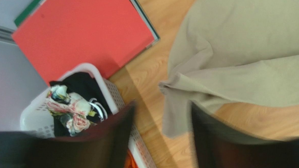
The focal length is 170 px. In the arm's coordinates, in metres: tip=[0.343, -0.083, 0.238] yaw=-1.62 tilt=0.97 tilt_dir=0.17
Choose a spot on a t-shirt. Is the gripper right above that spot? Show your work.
T-shirt: at (246, 47)
Where the gripper would land: (195, 98)
Offset right in the picture ~ 0.109 m
Offset up in the picture ~ 0.106 m
Picture right, in the arm's axes = (cos(yaw), sin(yaw)) = (cos(-1.62), sin(-1.62)) = (-0.049, -0.999)
Picture up, in the arm's axes = (-sin(yaw), cos(yaw)) = (0.999, -0.049)
Move = offset right * picture right + offset up * picture up = 0.109 * (-0.049, -0.999) + 0.106 * (0.999, -0.049) = (0.101, -0.114) m
Target = tip + move = (0.343, -0.083) + (0.101, -0.114) = (0.444, -0.197) m
Distance to move = sqrt(0.101**2 + (-0.114)**2) = 0.152 m
Lined up (within 0.02 m)? 0.152 >= 0.02, so no
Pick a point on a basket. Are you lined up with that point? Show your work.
Basket: at (84, 67)
Where the gripper would land: (195, 98)
Offset right in the picture ~ -0.211 m
Offset up in the picture ~ 0.062 m
Picture right, in the arm's axes = (cos(yaw), sin(yaw)) = (cos(-1.62), sin(-1.62)) = (-0.049, -0.999)
Picture up, in the arm's axes = (-sin(yaw), cos(yaw)) = (0.999, -0.049)
Move = offset right * picture right + offset up * picture up = -0.211 * (-0.049, -0.999) + 0.062 * (0.999, -0.049) = (0.072, 0.208) m
Target = tip + move = (0.343, -0.083) + (0.072, 0.208) = (0.415, 0.125) m
Distance to move = sqrt(0.072**2 + 0.208**2) = 0.220 m
Lined up (within 0.02 m)? 0.220 >= 0.02, so no
